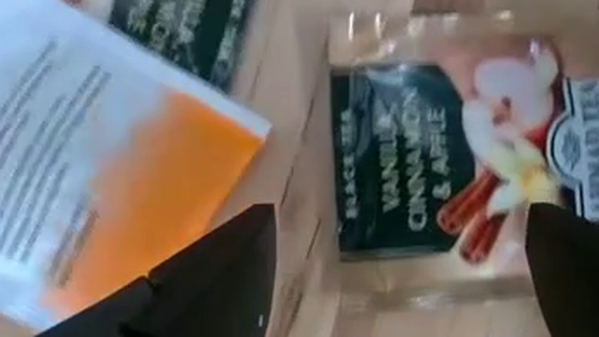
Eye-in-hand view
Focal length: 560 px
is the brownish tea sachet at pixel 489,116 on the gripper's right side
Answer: yes
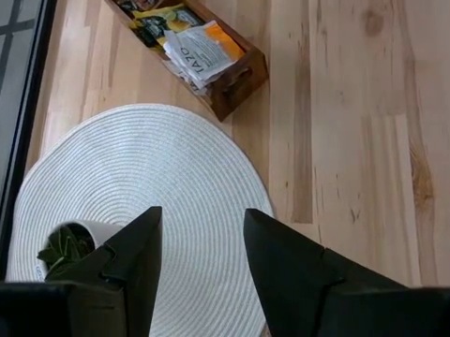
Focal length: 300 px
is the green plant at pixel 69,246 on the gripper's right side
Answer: no
